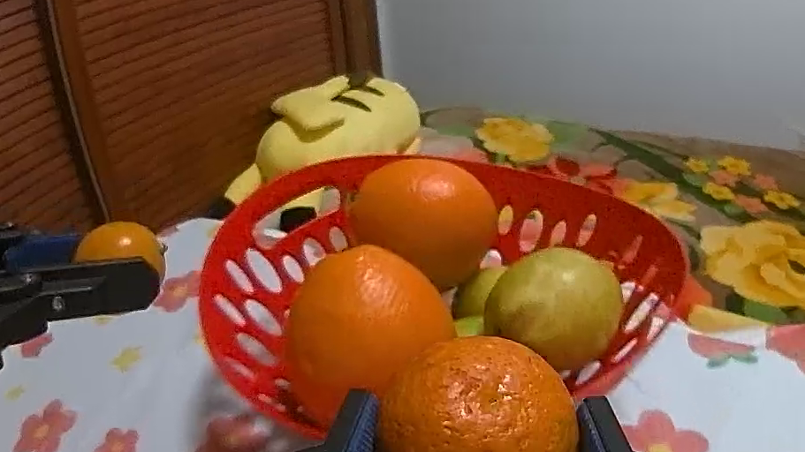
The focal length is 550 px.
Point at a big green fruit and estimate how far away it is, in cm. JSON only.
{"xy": [557, 301], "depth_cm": 24.1}
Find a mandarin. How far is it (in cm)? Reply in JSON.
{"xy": [478, 433], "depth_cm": 9.9}
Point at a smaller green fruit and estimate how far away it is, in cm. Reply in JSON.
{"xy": [468, 293], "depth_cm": 31.9}
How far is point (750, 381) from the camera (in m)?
0.30
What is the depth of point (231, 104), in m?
0.97
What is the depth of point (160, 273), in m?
0.17
